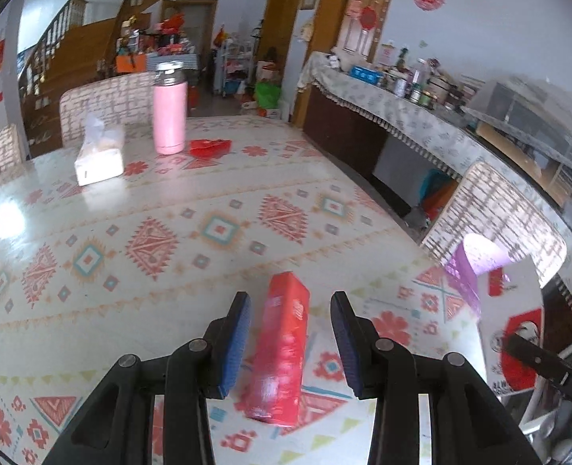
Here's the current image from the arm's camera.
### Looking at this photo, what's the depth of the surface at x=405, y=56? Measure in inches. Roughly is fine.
I'd estimate 51 in.

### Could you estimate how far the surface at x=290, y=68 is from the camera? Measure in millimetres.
Roughly 2532 mm.

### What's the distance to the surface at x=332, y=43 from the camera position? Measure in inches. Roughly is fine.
Roughly 84 in.

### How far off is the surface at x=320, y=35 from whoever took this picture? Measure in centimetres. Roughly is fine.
I'd say 204 cm.

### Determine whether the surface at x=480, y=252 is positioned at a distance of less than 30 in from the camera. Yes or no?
Yes.

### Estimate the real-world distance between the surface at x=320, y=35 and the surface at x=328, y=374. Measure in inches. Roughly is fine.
118 in or so.

